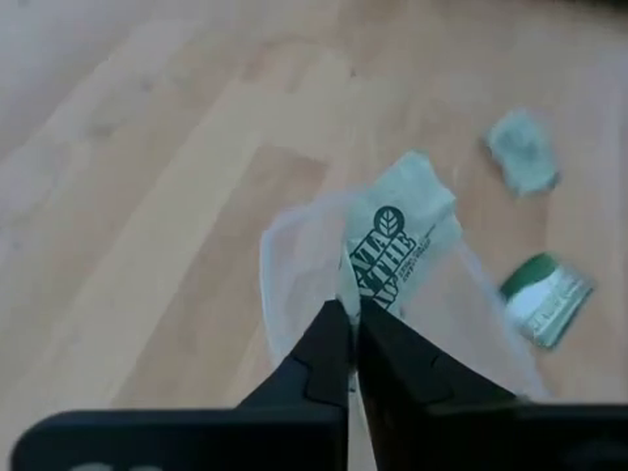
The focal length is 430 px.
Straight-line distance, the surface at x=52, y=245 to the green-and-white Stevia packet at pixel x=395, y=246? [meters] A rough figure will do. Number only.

0.21

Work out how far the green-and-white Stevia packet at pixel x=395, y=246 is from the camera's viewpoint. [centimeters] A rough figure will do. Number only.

11

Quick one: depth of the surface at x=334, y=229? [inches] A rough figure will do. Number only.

10

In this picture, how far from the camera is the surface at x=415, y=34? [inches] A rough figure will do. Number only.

14

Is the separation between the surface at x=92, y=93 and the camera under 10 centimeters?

No.

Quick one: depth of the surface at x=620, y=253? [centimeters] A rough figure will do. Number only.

26

